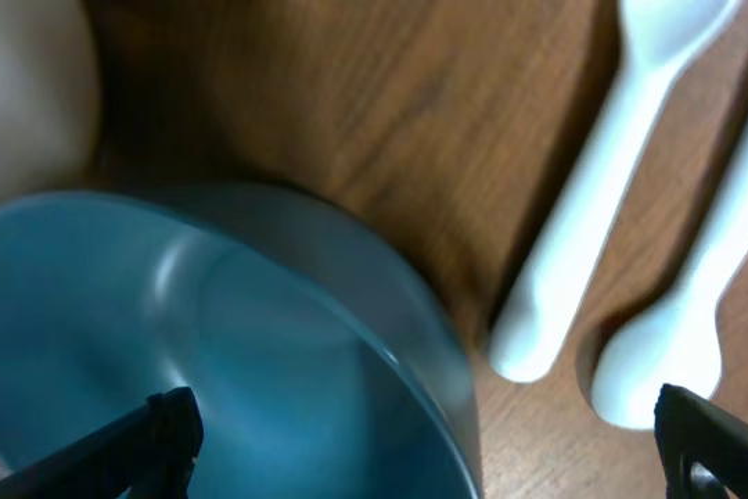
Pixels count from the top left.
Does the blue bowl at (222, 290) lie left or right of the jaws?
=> left
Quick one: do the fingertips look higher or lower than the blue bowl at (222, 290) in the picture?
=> lower
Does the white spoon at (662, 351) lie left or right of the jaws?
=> right
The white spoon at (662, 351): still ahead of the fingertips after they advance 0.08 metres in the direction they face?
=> nope
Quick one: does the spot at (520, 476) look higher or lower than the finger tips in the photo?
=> lower
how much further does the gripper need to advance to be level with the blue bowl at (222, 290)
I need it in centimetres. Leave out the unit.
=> 8.1
